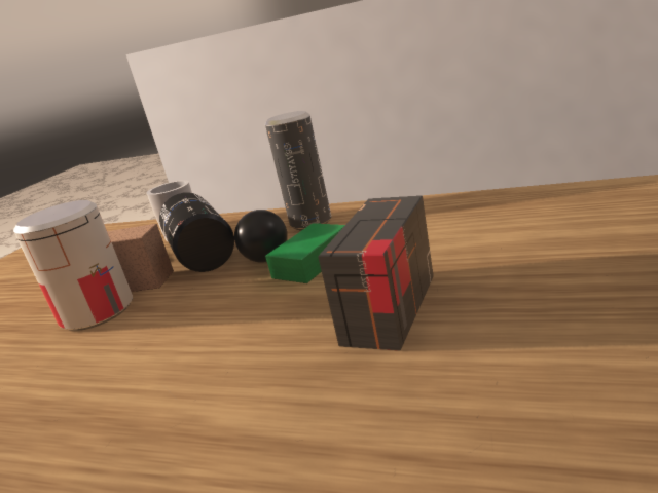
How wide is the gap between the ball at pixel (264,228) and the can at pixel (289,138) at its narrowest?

0.045m

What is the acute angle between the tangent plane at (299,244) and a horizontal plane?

0°

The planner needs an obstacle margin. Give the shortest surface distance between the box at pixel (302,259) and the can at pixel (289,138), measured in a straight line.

0.047m

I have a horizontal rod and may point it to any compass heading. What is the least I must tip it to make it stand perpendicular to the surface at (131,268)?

0°

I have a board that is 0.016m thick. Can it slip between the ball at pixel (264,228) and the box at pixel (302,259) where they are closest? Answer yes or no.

No

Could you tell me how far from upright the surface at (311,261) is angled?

1°

